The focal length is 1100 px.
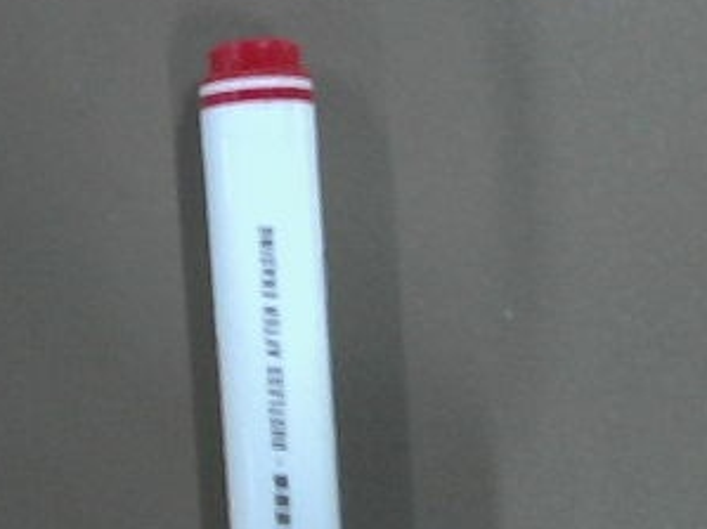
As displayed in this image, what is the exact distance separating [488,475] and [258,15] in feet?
0.244

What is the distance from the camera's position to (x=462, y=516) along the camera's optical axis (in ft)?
0.528

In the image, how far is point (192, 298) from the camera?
0.514 feet

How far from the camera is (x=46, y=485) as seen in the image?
0.155 metres

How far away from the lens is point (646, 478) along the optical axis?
6.42 inches

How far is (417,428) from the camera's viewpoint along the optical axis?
0.526 ft

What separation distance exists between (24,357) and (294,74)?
5.6 centimetres

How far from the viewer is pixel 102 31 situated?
15.4 centimetres

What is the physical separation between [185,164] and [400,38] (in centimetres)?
3.6

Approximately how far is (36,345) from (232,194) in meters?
0.038

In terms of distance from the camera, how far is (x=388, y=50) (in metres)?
0.158

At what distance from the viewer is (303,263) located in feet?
0.474

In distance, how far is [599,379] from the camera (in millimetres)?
162

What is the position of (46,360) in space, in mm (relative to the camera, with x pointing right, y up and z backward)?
(-44, -14, -155)

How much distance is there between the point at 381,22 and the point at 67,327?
63 mm

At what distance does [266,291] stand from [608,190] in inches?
2.10

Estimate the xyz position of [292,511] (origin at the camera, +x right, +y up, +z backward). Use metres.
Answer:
(-0.008, -0.032, -0.144)

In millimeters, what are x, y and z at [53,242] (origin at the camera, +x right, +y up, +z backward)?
(-43, 3, -154)
